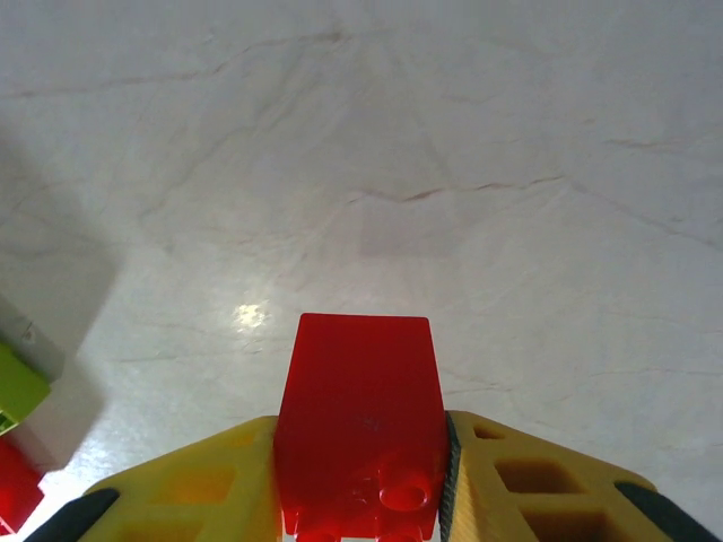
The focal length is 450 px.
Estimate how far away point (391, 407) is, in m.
0.085
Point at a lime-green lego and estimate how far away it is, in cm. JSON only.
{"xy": [24, 388], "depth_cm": 16.6}
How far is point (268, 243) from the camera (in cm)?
15.4
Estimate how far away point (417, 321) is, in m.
0.110
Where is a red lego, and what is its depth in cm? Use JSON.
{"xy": [359, 440], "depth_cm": 7.8}
